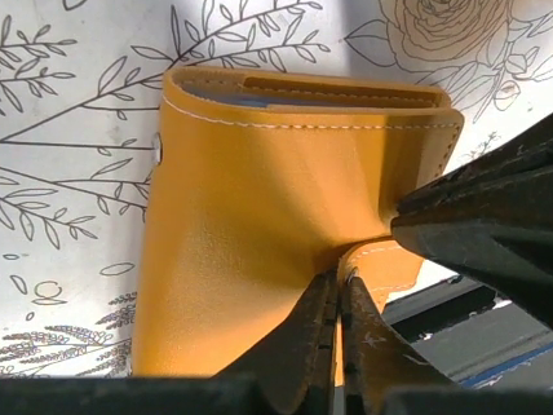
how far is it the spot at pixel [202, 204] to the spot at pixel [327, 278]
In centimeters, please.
3.8 cm.
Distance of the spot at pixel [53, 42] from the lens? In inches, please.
4.2 in.
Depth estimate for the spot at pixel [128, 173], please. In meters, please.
0.129 m.
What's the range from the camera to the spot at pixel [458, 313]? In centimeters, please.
22.6 cm.
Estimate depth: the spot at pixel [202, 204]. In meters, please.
0.121 m.
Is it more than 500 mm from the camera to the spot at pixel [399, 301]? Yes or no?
No.
